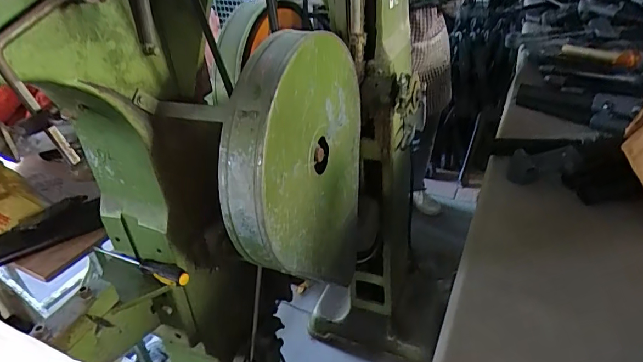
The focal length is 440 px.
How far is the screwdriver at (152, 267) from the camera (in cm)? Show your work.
Edge pixels: (94, 250), (185, 272)
Actual size parallel to the image plane: about 17.2 cm
Apparent size = sqrt((185 - 94)^2 + (272 - 250)^2) = 94 px
Depth = focal length * actual size / apparent size = 440 * 17.2 / 94 = 80.5 cm
